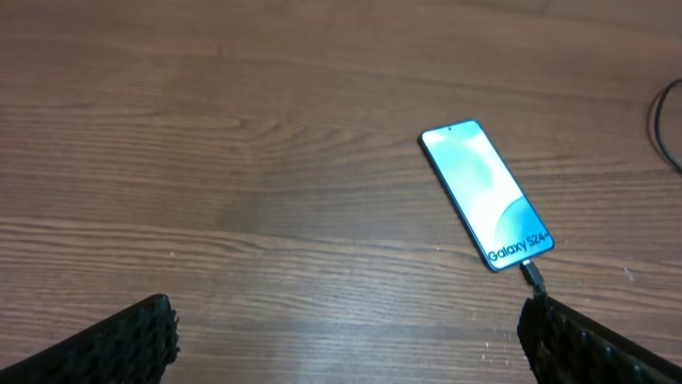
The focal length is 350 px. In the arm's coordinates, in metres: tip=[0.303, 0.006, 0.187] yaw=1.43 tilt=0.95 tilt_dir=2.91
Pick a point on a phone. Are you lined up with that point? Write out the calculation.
Phone: at (509, 235)
Going straight down, the gripper lands at: (305, 354)
Offset right in the image ≈ 0.186 m
Offset up in the image ≈ 0.105 m
Image right, in the arm's axes = (cos(yaw), sin(yaw)) = (cos(1.43), sin(1.43)) = (0.140, 0.990)
Image up, in the arm's axes = (-sin(yaw), cos(yaw)) = (-0.990, 0.140)
Move = offset right · image right + offset up · image up = 0.186 · (0.140, 0.990) + 0.105 · (-0.990, 0.140) = (-0.078, 0.199) m
Target = tip + move = (0.303, 0.006) + (-0.078, 0.199) = (0.225, 0.205) m
Distance to move = √((-0.078)² + 0.199²) = 0.214 m
Lined up (within 0.02 m)? 0.214 ≥ 0.02, so no
